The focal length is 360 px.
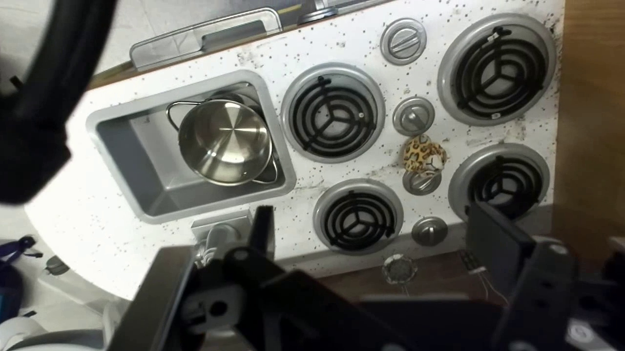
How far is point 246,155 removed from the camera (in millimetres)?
522

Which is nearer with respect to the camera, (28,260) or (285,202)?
(285,202)

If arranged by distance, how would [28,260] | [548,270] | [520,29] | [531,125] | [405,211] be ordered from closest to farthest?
[548,270], [520,29], [531,125], [405,211], [28,260]

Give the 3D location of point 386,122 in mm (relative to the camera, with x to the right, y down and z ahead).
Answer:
(99, -72, 472)

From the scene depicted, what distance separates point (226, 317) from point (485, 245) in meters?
0.10

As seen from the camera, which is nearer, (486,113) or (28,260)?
(486,113)

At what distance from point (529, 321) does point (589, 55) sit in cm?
41.9

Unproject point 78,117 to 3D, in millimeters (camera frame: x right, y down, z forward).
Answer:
(-315, -80, 485)

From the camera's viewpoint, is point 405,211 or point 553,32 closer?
point 553,32

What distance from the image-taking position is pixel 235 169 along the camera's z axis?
0.53 m

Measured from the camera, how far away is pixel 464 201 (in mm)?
506

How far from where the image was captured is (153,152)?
0.56 m

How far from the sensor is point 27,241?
1.22 meters

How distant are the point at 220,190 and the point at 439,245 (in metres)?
0.35

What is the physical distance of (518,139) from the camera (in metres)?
0.48

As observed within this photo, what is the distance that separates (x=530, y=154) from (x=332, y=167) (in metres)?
0.26

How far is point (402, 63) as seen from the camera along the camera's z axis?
428 mm

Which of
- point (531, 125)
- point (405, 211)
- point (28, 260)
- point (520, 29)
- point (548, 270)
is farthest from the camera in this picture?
point (28, 260)

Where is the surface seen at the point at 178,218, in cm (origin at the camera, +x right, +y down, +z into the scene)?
(-20.3, 6.5, 54.8)

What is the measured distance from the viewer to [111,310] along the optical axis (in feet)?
3.27

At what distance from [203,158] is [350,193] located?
0.722ft

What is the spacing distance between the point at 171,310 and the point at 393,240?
0.49 metres

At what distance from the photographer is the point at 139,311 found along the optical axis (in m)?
0.08
